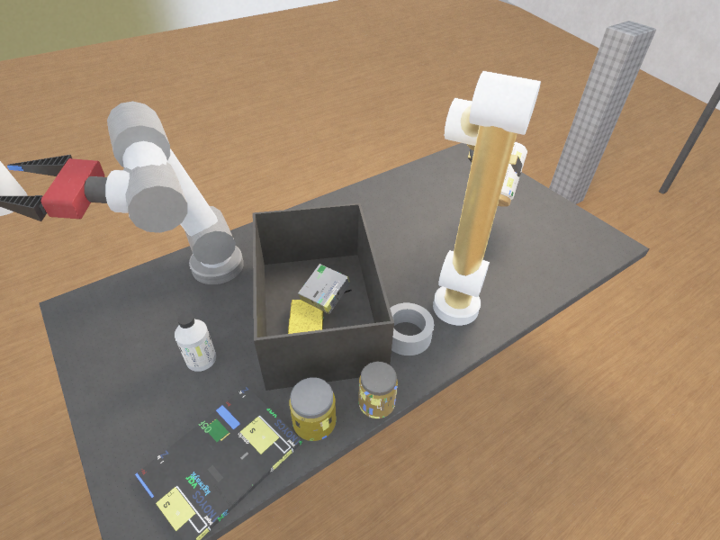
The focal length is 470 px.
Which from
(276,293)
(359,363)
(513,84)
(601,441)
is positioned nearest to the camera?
(513,84)

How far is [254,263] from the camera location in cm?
98.4

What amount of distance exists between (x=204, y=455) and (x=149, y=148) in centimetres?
57.6

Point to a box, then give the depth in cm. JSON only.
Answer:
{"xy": [324, 289], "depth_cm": 106.0}

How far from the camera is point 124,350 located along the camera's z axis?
1.026 m

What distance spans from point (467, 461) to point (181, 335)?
43.09 inches

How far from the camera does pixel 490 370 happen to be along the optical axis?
5.994 feet

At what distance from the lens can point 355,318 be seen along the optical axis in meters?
1.097

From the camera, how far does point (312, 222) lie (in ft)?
3.776

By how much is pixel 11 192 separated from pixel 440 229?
0.999 metres

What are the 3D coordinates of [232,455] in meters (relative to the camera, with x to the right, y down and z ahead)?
(-0.232, 0.339, 0.850)

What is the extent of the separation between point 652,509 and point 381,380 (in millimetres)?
1200

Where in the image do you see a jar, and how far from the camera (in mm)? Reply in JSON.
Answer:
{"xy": [312, 409], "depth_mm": 824}

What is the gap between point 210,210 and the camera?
3.548ft

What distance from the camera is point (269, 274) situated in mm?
1197

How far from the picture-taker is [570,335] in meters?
1.956

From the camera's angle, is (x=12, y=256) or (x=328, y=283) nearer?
(x=328, y=283)

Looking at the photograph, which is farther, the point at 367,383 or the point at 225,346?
the point at 225,346

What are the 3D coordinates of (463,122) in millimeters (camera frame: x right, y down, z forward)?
(199, -284, 900)
